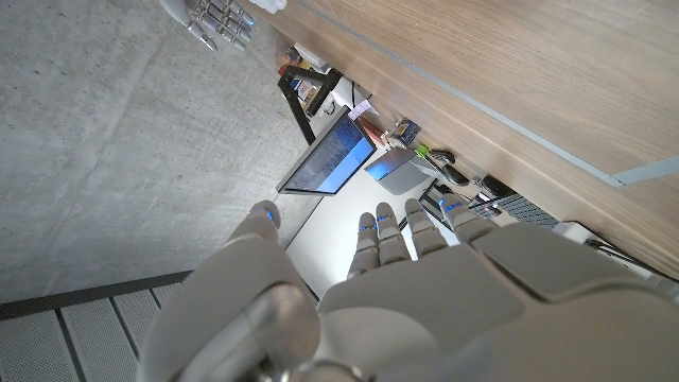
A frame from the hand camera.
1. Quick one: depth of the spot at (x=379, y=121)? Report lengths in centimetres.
About 120.0 centimetres from the camera.
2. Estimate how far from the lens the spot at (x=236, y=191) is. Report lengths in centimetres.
About 167.6 centimetres.
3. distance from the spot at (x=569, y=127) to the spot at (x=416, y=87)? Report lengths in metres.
0.279 metres or so.
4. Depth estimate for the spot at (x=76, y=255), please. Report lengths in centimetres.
Estimated at 112.4 centimetres.
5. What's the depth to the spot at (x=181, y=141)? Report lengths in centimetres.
It's about 118.2 centimetres away.
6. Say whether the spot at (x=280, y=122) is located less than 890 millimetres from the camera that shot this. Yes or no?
No.
